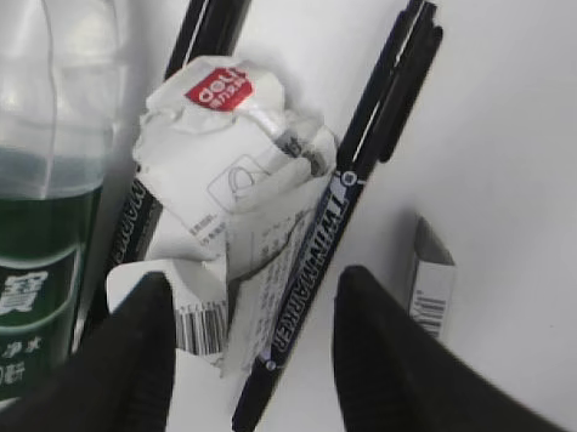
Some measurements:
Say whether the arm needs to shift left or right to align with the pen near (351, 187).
Right for the pen near (351, 187).
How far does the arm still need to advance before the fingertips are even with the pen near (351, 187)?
Approximately 1.8 inches.
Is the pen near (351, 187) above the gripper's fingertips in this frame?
Yes.
